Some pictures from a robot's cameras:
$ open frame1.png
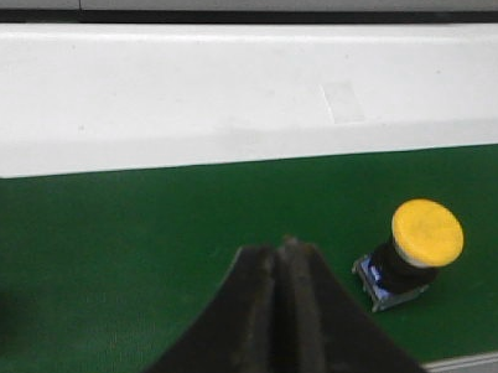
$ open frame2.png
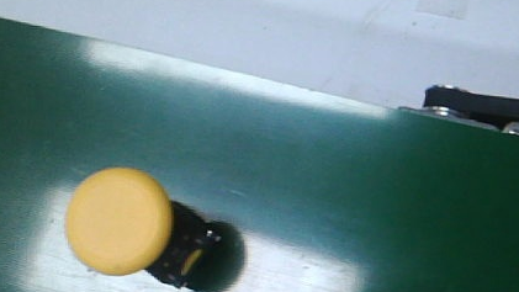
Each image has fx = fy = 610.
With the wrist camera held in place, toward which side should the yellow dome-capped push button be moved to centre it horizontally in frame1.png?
left

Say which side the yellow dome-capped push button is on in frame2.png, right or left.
left

